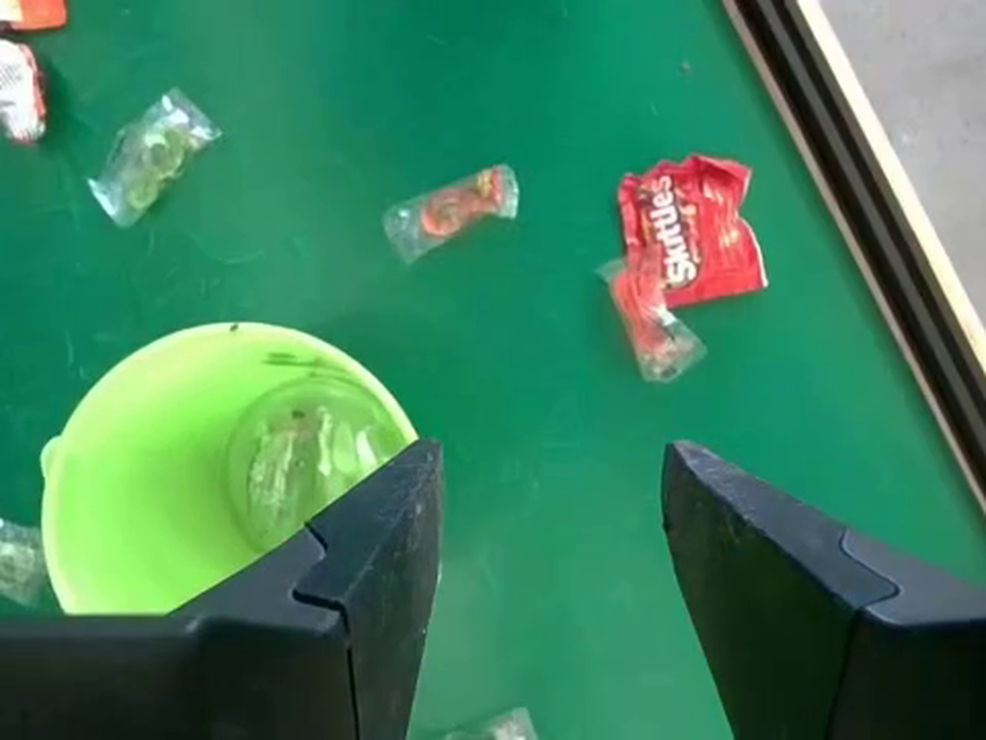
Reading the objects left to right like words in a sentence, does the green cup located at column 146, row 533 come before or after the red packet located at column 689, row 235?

before

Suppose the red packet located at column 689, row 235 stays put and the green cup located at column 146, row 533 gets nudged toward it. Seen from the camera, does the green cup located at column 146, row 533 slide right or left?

right

